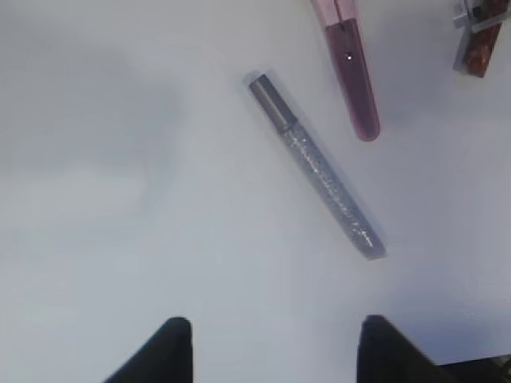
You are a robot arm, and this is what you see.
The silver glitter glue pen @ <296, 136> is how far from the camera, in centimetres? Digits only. 27.9
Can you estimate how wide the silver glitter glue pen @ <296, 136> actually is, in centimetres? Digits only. 1.5
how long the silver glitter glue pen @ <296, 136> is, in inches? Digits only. 5.0
